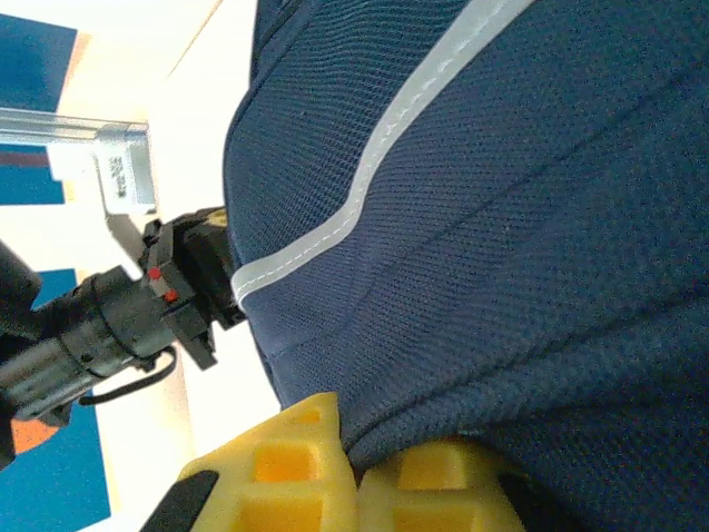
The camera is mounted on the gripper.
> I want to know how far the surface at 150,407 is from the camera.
Depth: 761 mm.
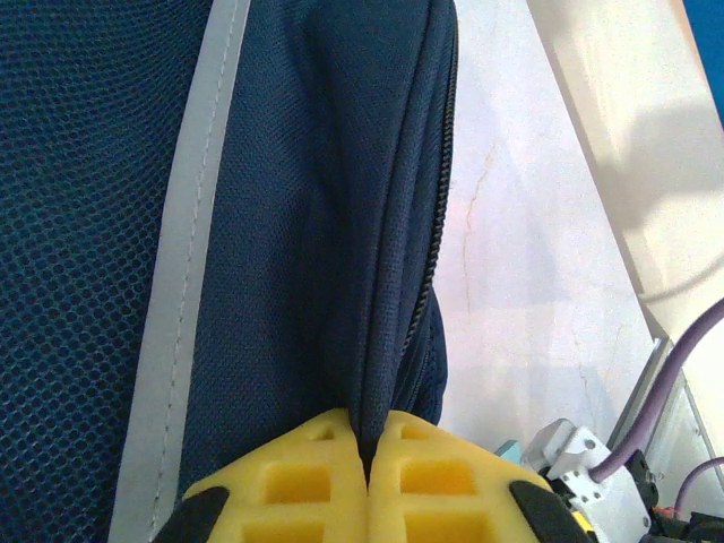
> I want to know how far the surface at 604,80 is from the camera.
Depth: 551 mm.
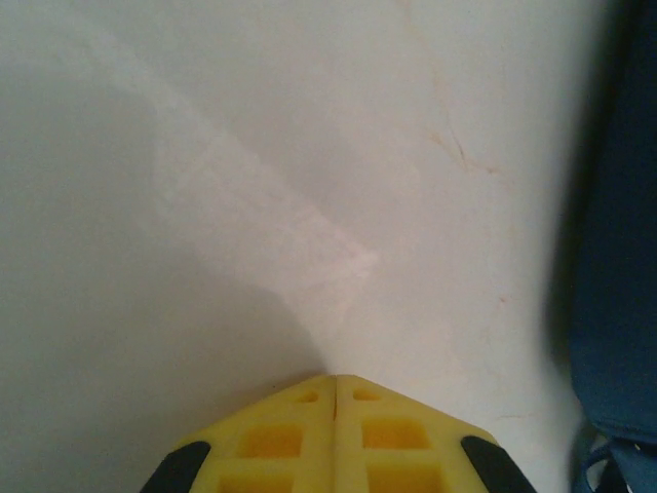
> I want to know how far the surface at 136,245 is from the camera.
Depth: 65 mm.
